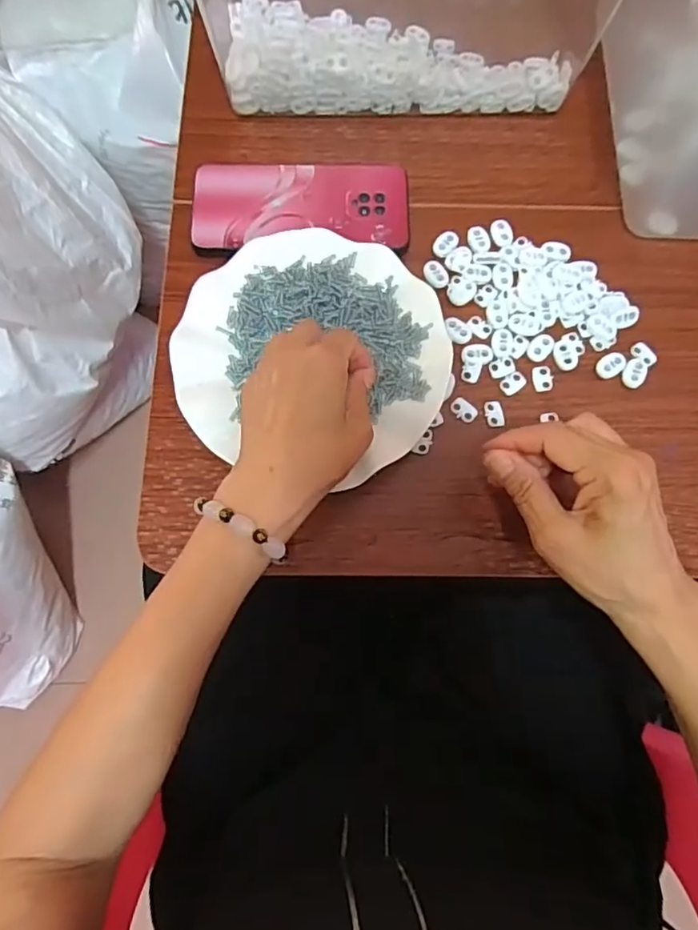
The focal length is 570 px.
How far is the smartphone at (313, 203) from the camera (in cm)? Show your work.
Edges: (192, 208), (409, 208)
Actual size parallel to the image plane ≈ 16.6 cm
Size in the image = 409 - 192 = 217 px
Distance from the camera = focal length * actual size / size in the image = 570 * 16.6 / 217 = 43.6 cm
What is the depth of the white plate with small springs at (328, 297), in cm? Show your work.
Edges: (169, 359), (453, 359)
Actual size parallel to the image plane ≈ 19.7 cm
Size in the image = 453 - 169 = 284 px
Distance from the camera = focal length * actual size / size in the image = 570 * 19.7 / 284 = 39.5 cm
